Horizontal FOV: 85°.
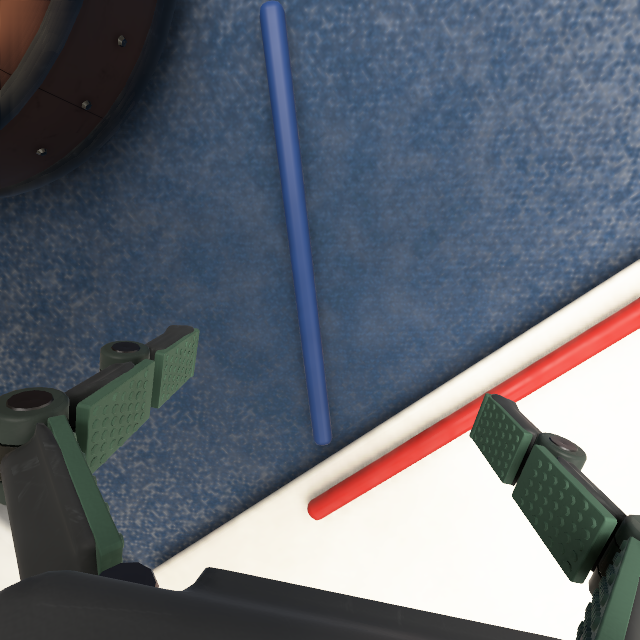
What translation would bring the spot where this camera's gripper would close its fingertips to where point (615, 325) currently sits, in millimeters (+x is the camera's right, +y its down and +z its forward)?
(294, -25, 187)

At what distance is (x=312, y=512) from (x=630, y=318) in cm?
41.0

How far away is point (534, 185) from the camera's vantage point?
0.36 metres

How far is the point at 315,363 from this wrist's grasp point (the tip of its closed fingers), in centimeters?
24.4

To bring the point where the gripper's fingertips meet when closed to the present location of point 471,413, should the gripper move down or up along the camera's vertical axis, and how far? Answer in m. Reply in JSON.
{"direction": "down", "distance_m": 0.073}

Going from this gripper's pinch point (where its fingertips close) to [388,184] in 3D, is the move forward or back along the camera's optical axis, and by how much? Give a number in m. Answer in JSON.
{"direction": "forward", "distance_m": 0.202}

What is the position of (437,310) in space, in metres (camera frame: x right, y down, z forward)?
(0.137, -0.011, 0.403)

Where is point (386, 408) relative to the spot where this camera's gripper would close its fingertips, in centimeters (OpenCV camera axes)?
(7.5, 8.1, 27.1)

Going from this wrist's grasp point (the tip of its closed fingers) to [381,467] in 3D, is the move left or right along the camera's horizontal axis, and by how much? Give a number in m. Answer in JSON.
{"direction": "right", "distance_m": 0.064}

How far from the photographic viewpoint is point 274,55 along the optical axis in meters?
0.33

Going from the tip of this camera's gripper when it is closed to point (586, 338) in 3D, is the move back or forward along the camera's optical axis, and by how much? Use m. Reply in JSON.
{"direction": "forward", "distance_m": 0.194}

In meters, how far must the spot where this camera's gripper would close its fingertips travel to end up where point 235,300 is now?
0.27

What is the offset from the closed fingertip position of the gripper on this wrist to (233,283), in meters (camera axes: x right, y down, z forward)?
(-0.109, -0.073, 0.235)

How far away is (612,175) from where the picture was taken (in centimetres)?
35.9

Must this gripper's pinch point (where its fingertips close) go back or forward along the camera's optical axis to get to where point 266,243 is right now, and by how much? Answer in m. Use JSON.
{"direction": "forward", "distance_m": 0.222}

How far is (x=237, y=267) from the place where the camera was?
0.40m

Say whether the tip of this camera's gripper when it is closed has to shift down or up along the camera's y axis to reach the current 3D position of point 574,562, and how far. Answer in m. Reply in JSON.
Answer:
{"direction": "down", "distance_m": 0.040}

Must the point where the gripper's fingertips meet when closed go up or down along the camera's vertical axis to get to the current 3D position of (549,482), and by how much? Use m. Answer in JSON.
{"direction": "down", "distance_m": 0.024}

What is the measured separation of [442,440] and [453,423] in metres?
0.02
